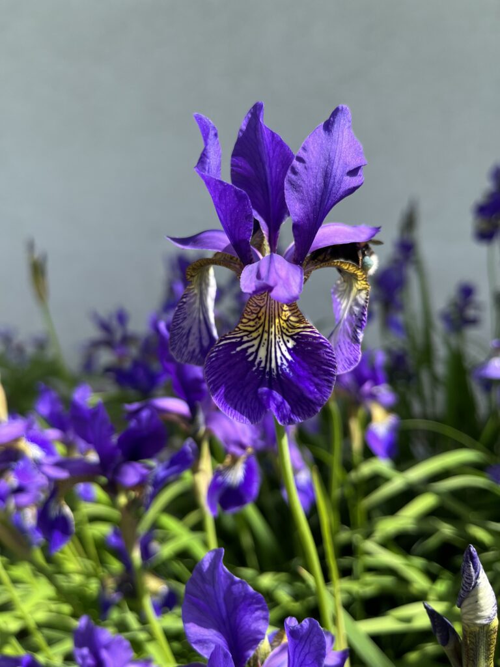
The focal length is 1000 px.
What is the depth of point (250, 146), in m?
0.294
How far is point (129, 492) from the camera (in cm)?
40.4
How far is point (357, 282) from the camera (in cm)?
31.2
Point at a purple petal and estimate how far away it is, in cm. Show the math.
Pixel: (322, 176)
Edge pixels: (295, 260), (347, 107)
Span in the image = √((347 − 295)² + (260 − 107)²) = 162 px
Real span ≈ 4.7 cm
Distance = focal length × real span ÷ span in the image = 1000 × 4.7 ÷ 162 = 29.0 cm
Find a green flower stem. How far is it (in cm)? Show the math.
Pixel: (303, 525)
Edge pixels: (275, 419), (331, 630)
Span in the image = √((331 − 275)² + (630 − 419)²) = 218 px
Real span ≈ 6.9 cm
Distance = focal length × real span ÷ span in the image = 1000 × 6.9 ÷ 218 = 31.7 cm
